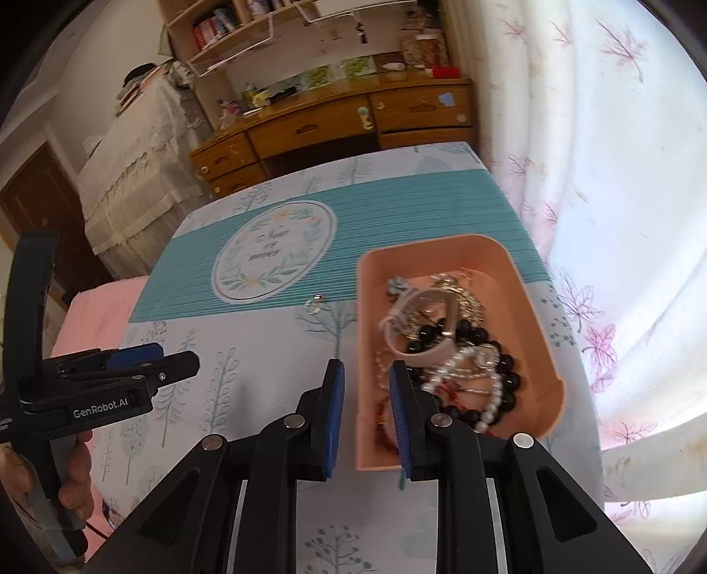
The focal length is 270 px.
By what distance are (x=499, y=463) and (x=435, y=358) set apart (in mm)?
116

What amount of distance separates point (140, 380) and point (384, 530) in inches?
7.43

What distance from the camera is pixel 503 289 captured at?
0.224 m

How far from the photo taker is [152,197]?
3.238 ft

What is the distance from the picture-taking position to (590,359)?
0.337 meters

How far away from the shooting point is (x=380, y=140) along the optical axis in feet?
2.770

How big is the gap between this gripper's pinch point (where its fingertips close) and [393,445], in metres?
0.083

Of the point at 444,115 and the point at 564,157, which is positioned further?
the point at 444,115

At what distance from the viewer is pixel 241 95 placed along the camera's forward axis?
1.058 m

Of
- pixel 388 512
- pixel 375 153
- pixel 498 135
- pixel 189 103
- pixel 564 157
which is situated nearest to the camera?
pixel 388 512

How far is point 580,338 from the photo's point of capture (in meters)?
0.343

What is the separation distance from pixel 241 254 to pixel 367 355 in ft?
0.941

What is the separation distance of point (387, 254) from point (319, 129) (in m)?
0.855

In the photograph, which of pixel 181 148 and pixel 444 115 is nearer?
pixel 444 115

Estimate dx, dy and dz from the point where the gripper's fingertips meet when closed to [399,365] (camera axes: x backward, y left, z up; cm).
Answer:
(1.5, -1.4, 1.0)

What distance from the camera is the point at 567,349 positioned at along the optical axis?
0.182 m

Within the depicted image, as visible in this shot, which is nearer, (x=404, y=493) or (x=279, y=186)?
(x=404, y=493)

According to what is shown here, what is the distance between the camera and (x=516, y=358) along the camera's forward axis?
0.626 feet

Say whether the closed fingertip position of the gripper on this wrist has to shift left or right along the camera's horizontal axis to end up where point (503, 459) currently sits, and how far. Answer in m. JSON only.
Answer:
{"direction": "right", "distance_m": 0.040}

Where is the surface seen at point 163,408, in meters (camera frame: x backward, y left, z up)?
(-0.248, 0.249, -0.130)

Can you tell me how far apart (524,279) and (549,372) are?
4.66 inches

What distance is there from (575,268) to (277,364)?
15.89 inches

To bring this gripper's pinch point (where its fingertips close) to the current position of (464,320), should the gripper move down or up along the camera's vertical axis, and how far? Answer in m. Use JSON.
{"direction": "up", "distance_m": 0.023}

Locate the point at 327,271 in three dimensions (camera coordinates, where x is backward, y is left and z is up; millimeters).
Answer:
(-304, 42, 37)

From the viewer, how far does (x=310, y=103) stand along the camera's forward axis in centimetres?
74.7

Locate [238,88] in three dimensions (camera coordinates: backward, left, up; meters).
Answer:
(-1.041, 0.718, 1.229)

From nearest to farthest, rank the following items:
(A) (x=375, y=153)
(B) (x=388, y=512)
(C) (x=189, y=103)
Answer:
(B) (x=388, y=512)
(A) (x=375, y=153)
(C) (x=189, y=103)
